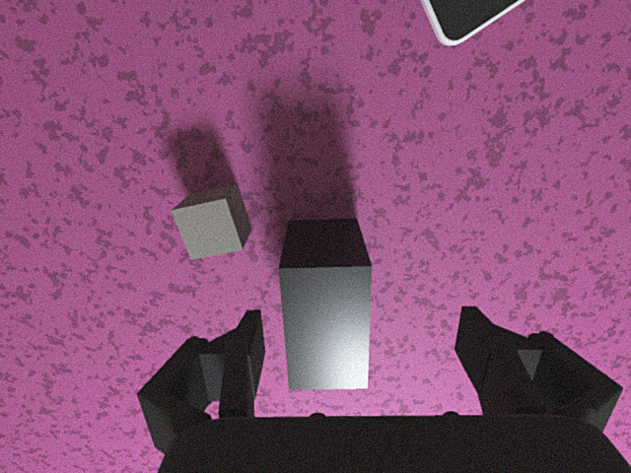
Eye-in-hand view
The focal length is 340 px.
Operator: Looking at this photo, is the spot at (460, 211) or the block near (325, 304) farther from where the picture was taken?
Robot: The spot at (460, 211).
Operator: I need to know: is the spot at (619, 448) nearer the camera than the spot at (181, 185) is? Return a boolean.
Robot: False
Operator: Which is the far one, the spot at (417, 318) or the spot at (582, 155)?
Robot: The spot at (417, 318).
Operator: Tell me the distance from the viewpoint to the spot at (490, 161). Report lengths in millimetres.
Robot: 242 millimetres.
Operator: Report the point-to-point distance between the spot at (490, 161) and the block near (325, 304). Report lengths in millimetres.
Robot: 155 millimetres.
